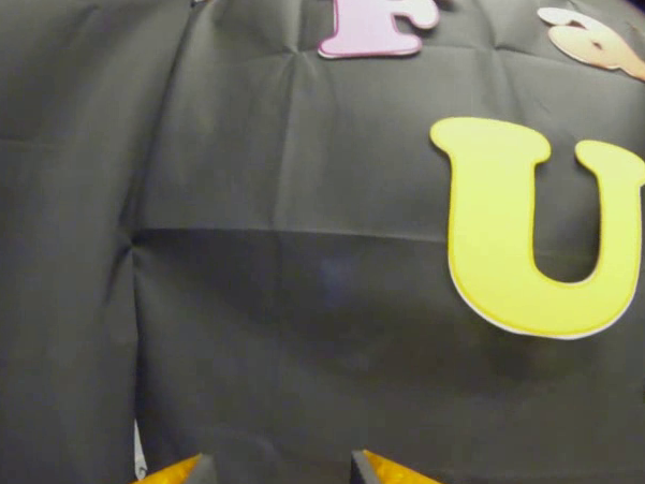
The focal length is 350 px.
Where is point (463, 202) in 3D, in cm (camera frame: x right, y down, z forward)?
(19.7, -7.0, 45.3)

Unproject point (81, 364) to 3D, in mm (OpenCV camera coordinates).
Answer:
(-428, 228, 458)

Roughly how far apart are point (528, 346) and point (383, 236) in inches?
10.93

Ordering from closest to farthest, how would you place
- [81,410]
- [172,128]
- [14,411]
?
[14,411] → [81,410] → [172,128]

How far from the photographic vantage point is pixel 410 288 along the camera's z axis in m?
0.466

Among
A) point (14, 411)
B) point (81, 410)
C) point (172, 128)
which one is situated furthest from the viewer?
point (172, 128)

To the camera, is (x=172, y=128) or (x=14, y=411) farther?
(x=172, y=128)

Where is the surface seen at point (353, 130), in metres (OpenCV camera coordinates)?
(0.053, -0.207, 0.529)

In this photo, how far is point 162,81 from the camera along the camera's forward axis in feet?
2.085

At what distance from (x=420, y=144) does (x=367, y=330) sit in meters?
0.326

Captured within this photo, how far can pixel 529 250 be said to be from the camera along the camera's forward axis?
1.355 feet

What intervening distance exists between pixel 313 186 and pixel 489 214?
266mm

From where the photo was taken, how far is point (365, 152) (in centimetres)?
51.6

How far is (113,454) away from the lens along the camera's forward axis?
472mm

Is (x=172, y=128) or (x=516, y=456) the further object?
(x=172, y=128)

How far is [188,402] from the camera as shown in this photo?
0.535 meters

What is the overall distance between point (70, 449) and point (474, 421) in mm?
721

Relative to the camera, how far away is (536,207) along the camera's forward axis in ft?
1.384

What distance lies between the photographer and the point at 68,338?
0.446 m

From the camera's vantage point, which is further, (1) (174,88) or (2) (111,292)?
(1) (174,88)

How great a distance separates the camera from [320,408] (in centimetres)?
48.0

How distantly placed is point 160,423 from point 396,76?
2.855 feet

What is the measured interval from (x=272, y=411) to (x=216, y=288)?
259 millimetres
